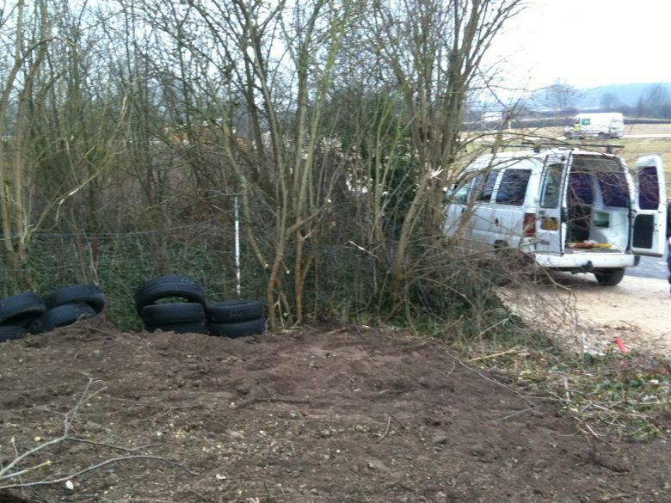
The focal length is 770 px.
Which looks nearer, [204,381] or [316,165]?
[204,381]

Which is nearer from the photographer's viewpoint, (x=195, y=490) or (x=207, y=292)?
(x=195, y=490)

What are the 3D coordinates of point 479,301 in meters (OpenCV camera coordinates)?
(1.84, 0.64, 9.90)

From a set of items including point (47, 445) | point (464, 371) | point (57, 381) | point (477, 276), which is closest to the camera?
point (47, 445)

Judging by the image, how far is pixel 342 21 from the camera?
9566 millimetres

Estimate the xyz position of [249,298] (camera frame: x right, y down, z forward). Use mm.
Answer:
(-1111, 614, 9905)

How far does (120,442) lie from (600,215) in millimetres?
10906

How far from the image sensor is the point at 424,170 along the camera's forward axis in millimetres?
10576

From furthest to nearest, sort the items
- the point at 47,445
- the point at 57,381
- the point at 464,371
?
the point at 464,371 → the point at 57,381 → the point at 47,445

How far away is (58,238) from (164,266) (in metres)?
1.38

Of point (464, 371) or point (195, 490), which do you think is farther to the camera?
point (464, 371)

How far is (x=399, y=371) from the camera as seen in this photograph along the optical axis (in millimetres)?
7383

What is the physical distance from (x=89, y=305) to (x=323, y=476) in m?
4.65

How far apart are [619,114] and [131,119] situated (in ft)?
23.1

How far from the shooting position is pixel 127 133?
11.8 metres

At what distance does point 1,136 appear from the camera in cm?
934

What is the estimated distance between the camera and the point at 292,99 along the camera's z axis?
1044 centimetres

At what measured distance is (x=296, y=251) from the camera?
9.96 meters

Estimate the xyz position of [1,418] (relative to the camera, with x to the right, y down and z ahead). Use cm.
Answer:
(-251, 125, 562)

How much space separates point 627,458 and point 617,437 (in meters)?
0.46

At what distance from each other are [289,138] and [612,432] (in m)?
5.78

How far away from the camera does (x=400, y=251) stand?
1009 cm

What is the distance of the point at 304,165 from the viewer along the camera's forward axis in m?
10.1
